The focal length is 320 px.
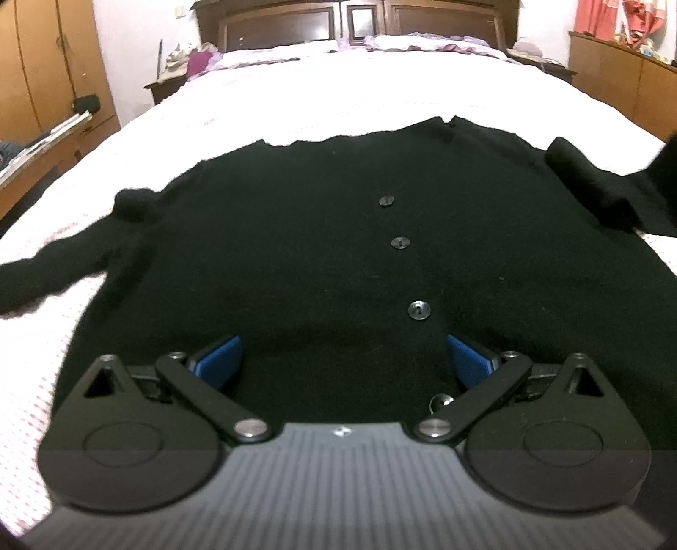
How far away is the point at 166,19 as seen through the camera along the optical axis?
1.470 meters

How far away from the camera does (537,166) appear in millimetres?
287

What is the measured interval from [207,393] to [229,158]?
1.057 feet

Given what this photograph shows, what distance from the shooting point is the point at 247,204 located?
0.846 feet

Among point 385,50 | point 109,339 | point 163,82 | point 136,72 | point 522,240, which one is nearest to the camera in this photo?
point 109,339

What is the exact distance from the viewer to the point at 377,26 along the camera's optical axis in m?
1.520

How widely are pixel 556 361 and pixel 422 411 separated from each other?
79 millimetres

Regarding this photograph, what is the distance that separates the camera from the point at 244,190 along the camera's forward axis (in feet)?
0.914

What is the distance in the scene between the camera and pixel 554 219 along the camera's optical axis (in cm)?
22.1

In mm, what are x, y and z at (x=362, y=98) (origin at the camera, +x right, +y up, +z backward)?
(31, 266, -468)

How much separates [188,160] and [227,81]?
74.0 centimetres

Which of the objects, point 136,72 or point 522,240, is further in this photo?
point 136,72

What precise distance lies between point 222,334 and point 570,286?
219mm

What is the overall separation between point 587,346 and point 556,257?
7.8 cm

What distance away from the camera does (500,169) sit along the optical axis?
0.278 metres

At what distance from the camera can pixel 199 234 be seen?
23.0 centimetres

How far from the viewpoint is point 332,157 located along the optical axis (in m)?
0.317

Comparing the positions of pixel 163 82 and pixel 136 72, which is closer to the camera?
pixel 163 82

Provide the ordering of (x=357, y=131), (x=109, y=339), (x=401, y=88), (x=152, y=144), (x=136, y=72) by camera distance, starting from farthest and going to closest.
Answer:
(x=136, y=72) → (x=401, y=88) → (x=152, y=144) → (x=357, y=131) → (x=109, y=339)

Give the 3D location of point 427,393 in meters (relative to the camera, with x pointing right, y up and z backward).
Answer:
(0.038, -0.061, -0.133)

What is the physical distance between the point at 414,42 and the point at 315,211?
1.472 metres

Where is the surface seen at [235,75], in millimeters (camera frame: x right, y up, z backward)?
(-408, 697, -983)
